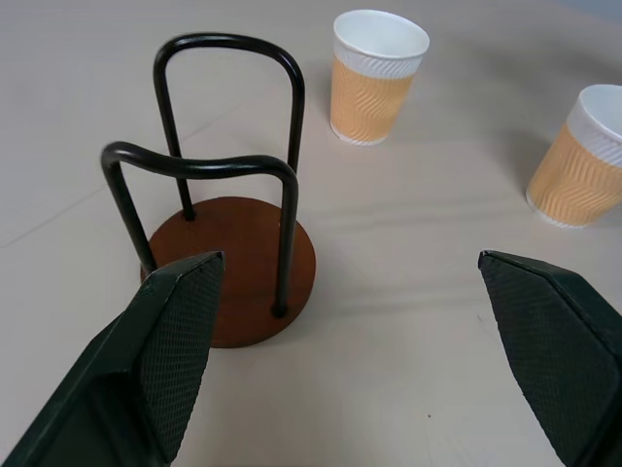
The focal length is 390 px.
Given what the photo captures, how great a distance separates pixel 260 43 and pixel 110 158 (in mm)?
84

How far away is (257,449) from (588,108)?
287 millimetres

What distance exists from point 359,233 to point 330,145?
99 millimetres

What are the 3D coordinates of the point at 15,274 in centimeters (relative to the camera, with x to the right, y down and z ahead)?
(-18.5, 2.4, 23.5)

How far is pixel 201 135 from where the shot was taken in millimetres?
325

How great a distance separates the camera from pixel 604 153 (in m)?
0.239

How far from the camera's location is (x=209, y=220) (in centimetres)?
25.7

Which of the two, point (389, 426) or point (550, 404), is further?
point (389, 426)

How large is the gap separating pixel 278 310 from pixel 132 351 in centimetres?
15.4

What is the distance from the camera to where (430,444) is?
193mm

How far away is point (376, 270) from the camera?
0.254 metres

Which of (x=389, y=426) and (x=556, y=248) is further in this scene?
(x=556, y=248)

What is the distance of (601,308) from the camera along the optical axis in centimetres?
6.7

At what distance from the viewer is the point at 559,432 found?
7.0 centimetres

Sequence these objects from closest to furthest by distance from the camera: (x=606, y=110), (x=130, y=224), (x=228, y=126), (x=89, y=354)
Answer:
(x=89, y=354) → (x=130, y=224) → (x=606, y=110) → (x=228, y=126)

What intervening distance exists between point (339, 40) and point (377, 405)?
0.242 metres

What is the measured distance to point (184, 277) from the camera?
0.079 metres

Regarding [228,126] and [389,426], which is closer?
[389,426]

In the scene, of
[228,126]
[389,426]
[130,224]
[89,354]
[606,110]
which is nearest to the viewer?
[89,354]

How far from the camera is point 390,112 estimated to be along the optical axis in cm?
30.5

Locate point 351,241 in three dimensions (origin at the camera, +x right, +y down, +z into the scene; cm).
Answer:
(2.8, 0.4, 26.8)

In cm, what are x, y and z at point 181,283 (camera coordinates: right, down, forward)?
(-2.6, 1.0, 7.7)
